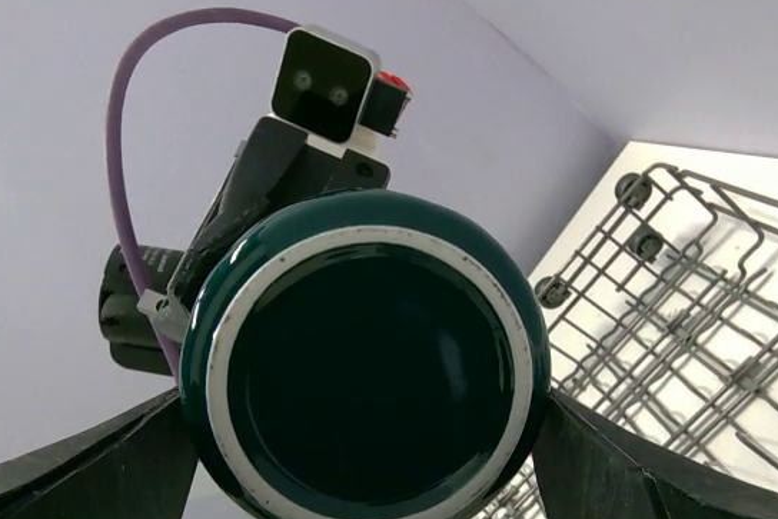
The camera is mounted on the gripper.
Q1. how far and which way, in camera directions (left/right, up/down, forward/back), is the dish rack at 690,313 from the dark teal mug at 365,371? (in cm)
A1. 27.8 to the right, 2.0 up and 38.0 forward

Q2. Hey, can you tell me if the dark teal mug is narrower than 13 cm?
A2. yes

